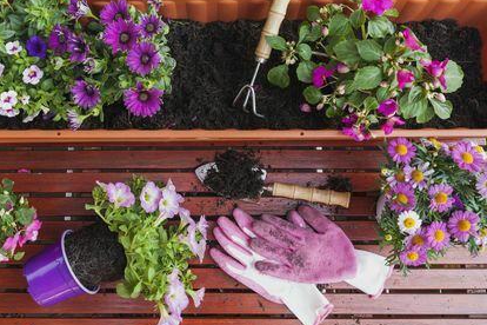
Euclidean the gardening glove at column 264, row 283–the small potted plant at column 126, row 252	0.230 m
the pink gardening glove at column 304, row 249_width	0.113 m
